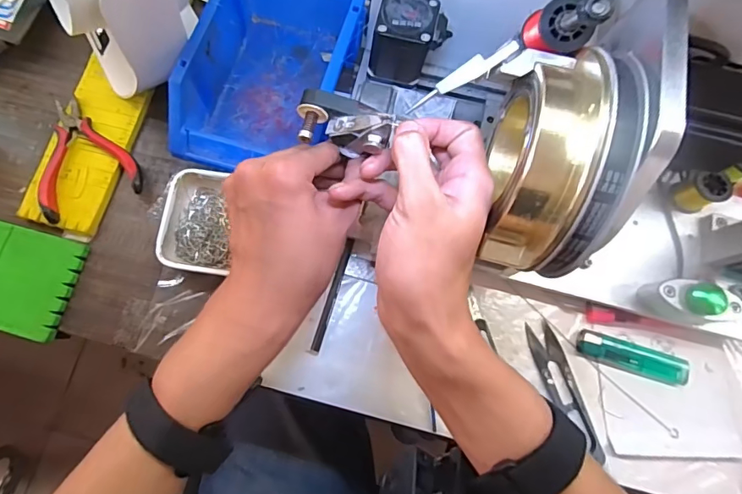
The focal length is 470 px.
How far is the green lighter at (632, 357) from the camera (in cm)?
36.5
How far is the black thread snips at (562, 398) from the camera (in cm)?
35.9
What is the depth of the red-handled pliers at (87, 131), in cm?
41.5
